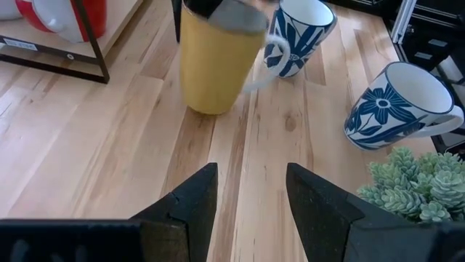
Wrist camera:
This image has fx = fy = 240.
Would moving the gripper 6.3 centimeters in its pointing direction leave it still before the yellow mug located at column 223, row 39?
yes
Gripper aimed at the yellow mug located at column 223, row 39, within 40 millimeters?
no
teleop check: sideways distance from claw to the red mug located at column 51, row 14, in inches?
left 8.0 inches
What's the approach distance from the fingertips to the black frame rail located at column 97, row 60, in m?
0.214 meters
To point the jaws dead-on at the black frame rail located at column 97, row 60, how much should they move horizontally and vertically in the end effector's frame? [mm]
left 185 millimeters; up 40 millimeters
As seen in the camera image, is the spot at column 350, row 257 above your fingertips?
no
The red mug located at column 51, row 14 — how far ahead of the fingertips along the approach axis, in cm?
17.5 centimeters
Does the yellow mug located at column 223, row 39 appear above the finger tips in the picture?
yes
